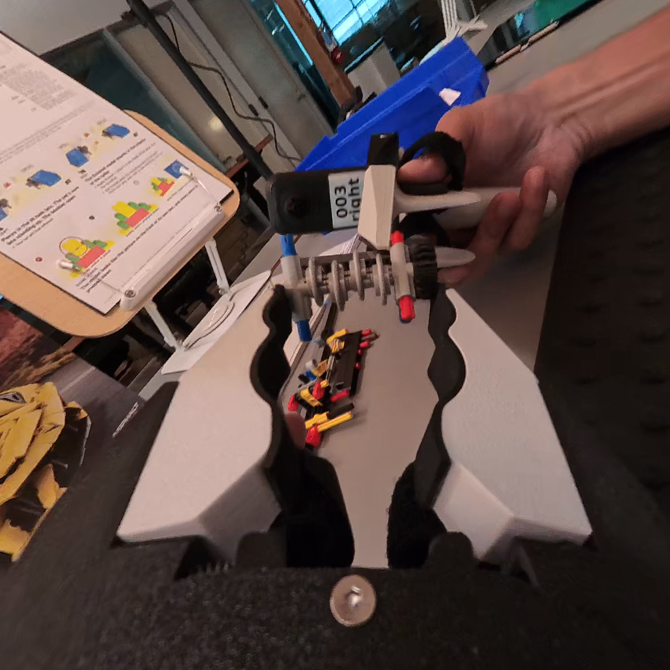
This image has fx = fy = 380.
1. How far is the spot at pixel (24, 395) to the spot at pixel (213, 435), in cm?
Approximately 44.9 centimeters
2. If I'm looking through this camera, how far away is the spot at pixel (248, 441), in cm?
Approximately 7.8 centimeters
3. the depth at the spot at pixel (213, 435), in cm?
Approximately 8.0 centimeters
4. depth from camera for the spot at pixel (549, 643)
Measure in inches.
Approximately 1.7 inches
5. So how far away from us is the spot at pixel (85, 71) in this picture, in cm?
Approximately 382.3 centimeters
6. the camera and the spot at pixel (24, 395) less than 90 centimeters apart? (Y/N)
Y
